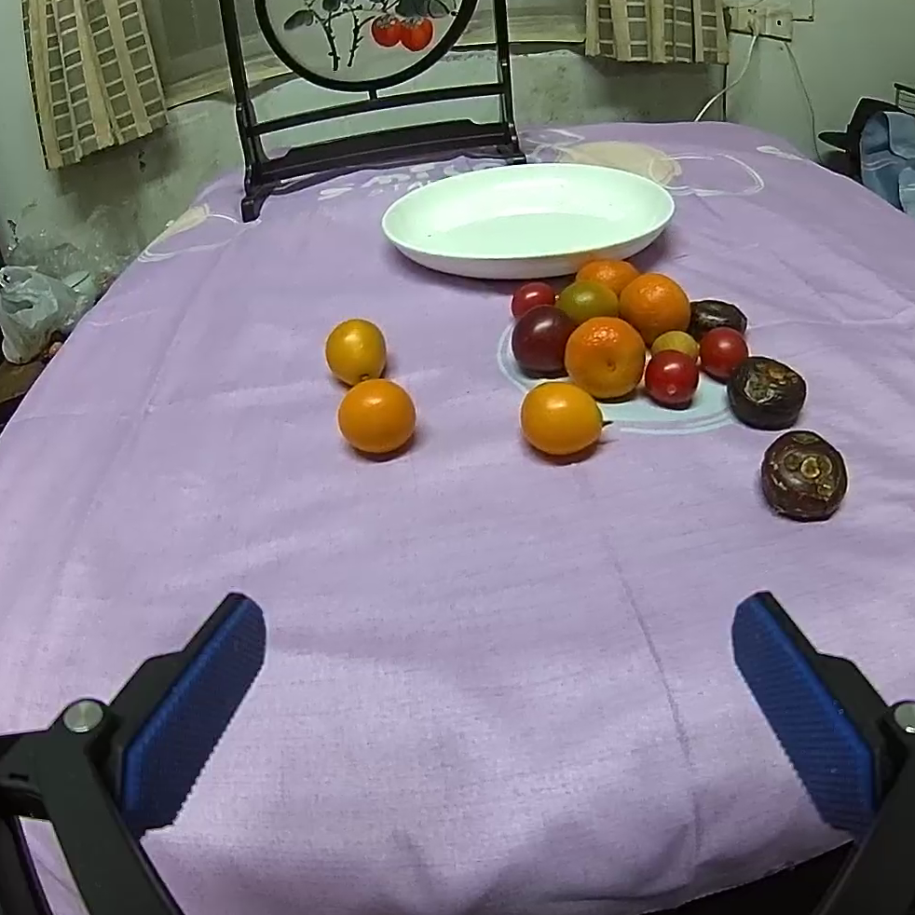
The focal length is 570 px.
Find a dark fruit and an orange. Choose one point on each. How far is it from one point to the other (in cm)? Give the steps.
Dark fruit: at (540, 338), depth: about 31.8 cm
Orange: at (602, 351), depth: about 29.4 cm
Gap in the image plane: about 3.2 cm
Depth gap = 31.8 - 29.4 = 2.4 cm
Straight-line distance = sqrt(gap in the image plane^2 + depth gap^2) = sqrt(3.2^2 + 2.4^2) = 4.0 cm
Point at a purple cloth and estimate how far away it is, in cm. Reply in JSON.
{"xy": [498, 726], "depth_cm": 16.8}
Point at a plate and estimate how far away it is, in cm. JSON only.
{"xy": [514, 221], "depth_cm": 51.7}
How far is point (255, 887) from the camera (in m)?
0.128
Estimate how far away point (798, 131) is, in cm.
127.5
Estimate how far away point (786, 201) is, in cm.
54.2
